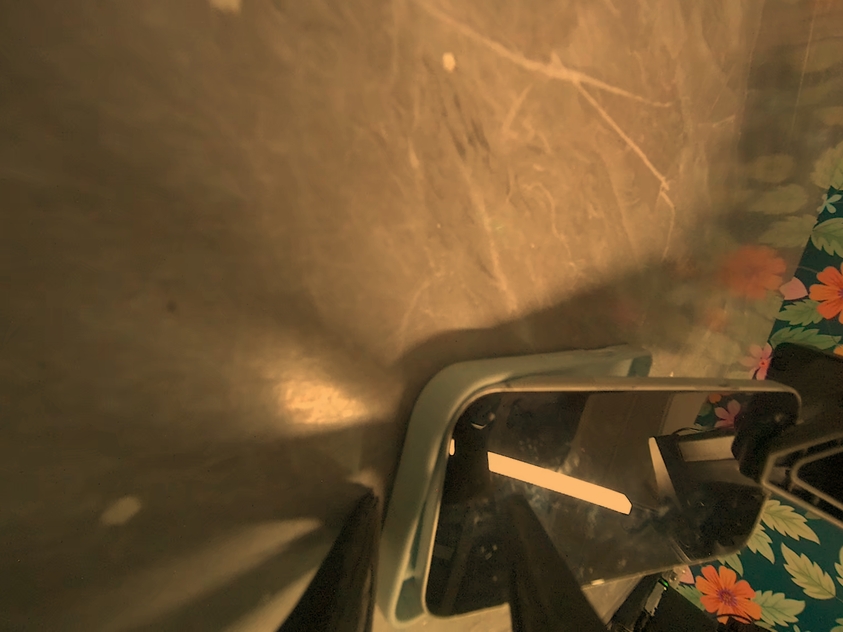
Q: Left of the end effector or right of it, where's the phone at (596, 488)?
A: Right.
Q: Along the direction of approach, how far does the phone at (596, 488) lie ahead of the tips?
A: 0.02 meters.
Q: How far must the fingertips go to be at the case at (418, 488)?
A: 0.01 meters.
